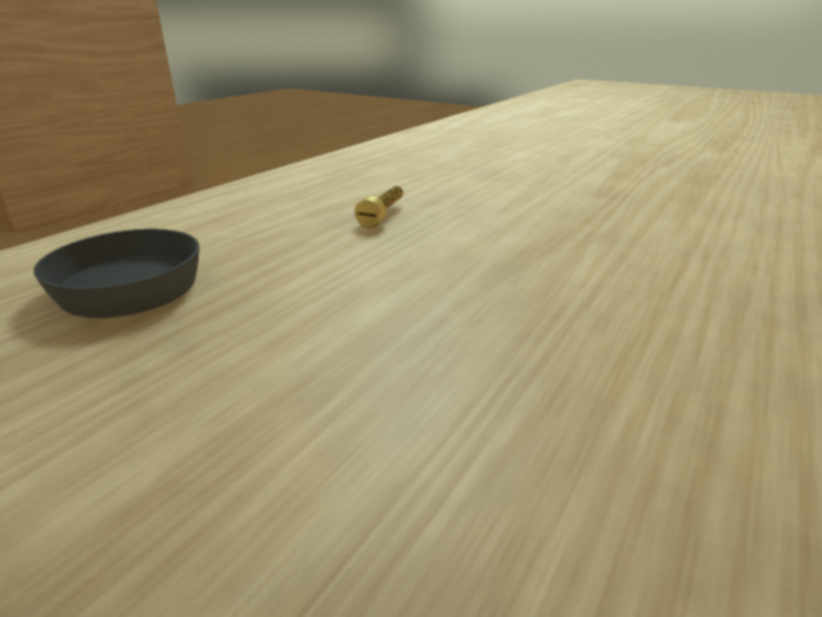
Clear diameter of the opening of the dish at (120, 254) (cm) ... 8.4
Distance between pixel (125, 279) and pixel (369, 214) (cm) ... 17.6
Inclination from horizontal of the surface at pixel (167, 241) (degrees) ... 75
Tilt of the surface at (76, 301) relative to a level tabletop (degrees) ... 74
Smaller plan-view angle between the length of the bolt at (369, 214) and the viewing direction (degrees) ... 21
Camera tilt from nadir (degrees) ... 61
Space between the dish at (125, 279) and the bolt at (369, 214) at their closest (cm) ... 12.2
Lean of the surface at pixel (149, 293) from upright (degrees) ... 17
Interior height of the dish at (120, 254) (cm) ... 1.7
